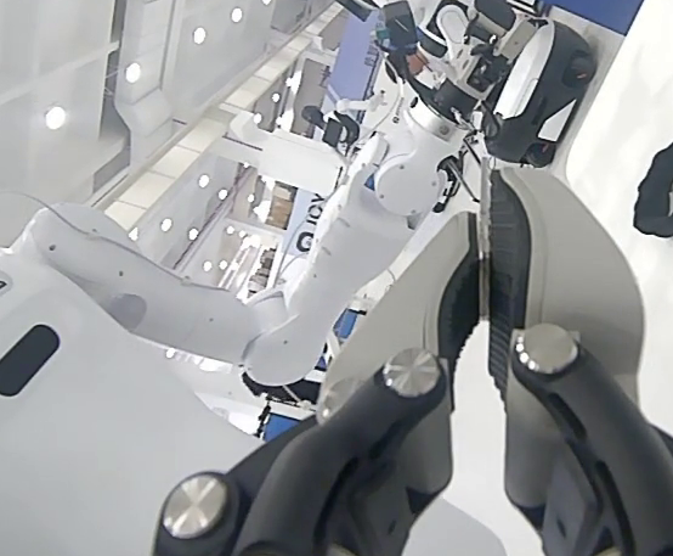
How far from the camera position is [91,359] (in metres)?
0.542

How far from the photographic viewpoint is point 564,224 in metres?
0.102

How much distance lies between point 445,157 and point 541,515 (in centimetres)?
61.2

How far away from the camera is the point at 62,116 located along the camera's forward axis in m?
5.086

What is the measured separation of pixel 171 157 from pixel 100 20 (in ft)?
5.364

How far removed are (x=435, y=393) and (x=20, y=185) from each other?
5517 millimetres

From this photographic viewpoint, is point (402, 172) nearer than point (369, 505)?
No

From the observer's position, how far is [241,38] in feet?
23.093

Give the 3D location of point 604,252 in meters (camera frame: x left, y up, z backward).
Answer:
(-0.048, 0.004, -0.098)

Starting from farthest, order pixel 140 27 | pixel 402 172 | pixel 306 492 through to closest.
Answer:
1. pixel 140 27
2. pixel 402 172
3. pixel 306 492

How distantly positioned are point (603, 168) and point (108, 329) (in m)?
0.583

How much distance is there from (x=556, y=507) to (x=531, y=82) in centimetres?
287.8

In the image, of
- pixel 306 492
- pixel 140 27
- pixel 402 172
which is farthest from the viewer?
pixel 140 27

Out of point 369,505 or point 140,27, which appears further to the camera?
point 140,27

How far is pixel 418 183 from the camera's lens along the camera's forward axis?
675 mm

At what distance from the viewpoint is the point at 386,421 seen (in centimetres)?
8.4

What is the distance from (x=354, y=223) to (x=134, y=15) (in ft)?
18.197

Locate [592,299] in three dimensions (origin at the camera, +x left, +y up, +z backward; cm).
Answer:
(-4.4, -0.4, -9.5)

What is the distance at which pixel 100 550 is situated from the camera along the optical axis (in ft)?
1.483

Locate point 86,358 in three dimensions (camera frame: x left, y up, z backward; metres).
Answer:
(0.206, -0.066, -0.539)

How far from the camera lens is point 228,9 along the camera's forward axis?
22.042 ft

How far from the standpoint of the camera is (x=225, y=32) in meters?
6.859

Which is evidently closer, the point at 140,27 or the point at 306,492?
the point at 306,492
